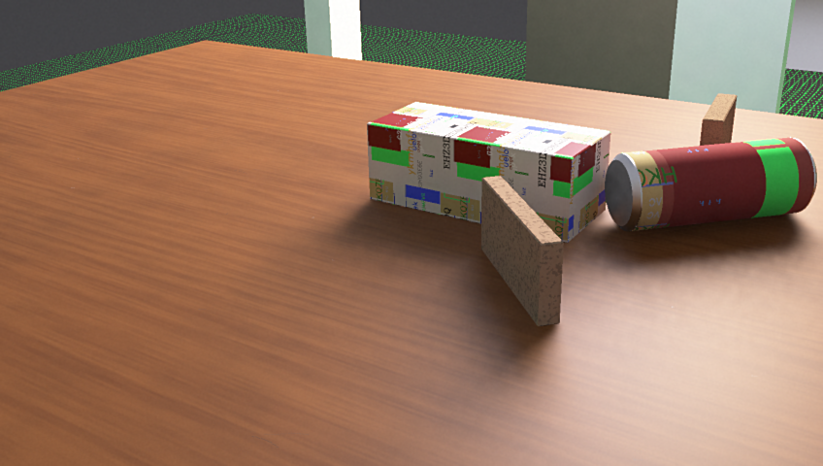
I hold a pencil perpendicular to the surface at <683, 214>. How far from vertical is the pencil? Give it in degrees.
68
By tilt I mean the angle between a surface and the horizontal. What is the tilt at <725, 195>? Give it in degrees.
87
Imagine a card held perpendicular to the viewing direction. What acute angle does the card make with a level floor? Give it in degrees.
66
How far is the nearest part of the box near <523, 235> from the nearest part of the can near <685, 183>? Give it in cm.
9
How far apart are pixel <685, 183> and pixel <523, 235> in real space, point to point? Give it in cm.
15
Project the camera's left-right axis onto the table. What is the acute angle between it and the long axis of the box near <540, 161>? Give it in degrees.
33
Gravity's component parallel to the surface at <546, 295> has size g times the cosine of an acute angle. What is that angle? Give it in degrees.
0
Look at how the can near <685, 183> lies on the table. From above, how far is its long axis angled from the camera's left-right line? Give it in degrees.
12
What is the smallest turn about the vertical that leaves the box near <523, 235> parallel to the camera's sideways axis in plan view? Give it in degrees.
77
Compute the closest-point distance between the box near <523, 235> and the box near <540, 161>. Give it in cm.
3
